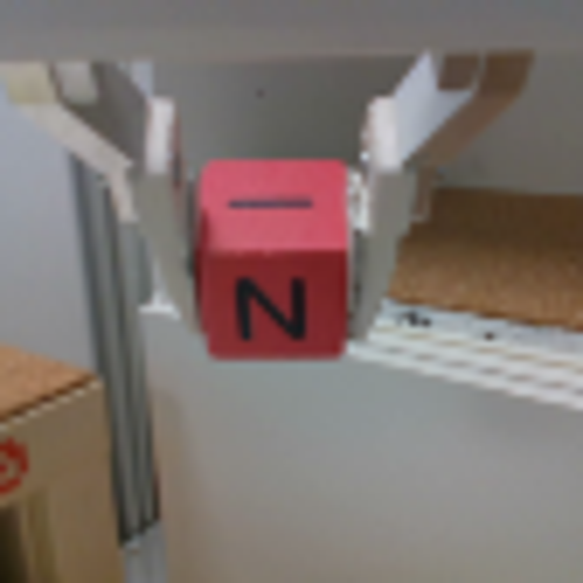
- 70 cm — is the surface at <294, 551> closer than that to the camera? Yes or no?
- yes
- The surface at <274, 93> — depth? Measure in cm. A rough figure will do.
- roughly 49 cm
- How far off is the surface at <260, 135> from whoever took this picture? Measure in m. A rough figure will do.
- roughly 0.50 m
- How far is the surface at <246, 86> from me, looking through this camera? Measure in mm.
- roughly 497 mm
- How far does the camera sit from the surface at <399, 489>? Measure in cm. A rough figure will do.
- roughly 33 cm
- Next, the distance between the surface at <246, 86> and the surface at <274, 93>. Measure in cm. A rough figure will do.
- roughly 2 cm
